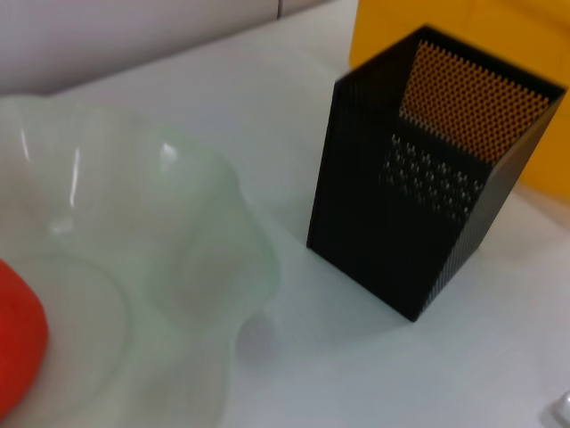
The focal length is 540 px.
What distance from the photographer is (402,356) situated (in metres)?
0.26

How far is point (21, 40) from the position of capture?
34.2 cm

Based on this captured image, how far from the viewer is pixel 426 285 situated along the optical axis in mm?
249

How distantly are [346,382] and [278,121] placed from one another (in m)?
0.19

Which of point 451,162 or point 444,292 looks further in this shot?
point 444,292

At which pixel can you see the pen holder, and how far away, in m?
(419, 178), 0.214 m

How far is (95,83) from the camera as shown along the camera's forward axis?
0.38 meters

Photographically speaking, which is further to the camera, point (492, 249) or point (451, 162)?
point (492, 249)

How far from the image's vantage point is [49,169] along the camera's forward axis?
0.29 metres

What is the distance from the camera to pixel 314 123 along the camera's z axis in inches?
14.69

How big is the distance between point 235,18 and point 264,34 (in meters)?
0.03

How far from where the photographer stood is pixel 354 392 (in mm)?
246

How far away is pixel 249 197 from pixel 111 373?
0.13 m

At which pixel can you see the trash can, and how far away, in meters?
[392,187], 0.227 meters

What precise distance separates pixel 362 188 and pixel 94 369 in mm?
144

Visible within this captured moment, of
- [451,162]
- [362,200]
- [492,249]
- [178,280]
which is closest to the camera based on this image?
[451,162]

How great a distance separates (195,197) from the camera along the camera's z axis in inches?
11.05

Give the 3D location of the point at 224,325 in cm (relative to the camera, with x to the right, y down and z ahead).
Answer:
(-2.6, 5.2, 25.9)

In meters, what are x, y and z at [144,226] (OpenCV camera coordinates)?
(-0.072, 0.006, 0.292)
